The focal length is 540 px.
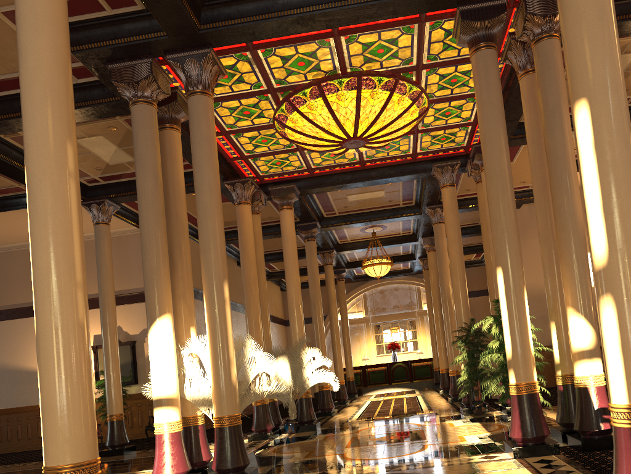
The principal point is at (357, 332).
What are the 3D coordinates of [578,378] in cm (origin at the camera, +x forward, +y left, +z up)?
(683, -282, -58)

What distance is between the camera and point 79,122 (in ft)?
31.0

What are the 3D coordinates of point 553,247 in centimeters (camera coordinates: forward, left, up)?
(767, -278, 121)

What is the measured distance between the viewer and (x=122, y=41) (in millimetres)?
7005

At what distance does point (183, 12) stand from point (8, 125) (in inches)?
164

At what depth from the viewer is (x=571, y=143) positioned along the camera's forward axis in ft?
22.8

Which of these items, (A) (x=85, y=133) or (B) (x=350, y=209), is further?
(B) (x=350, y=209)

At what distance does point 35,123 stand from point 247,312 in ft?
27.2

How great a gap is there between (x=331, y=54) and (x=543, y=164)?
3668mm

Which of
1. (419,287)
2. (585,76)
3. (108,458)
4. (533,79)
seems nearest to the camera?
(585,76)

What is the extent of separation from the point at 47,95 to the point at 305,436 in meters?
8.69

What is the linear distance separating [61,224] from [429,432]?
24.7 ft

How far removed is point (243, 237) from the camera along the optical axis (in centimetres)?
1215

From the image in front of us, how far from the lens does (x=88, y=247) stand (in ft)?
53.4

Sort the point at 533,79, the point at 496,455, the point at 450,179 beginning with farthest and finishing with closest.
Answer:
the point at 450,179
the point at 533,79
the point at 496,455

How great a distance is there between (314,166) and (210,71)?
538cm

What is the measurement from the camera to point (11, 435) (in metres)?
16.1

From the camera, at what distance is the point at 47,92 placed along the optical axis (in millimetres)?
3878

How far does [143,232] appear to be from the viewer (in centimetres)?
734

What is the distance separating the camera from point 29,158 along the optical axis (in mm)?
3844

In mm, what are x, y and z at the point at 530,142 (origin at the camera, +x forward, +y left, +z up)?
(7856, -2501, 2787)

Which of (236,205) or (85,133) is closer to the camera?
(85,133)

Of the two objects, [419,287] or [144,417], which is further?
[419,287]
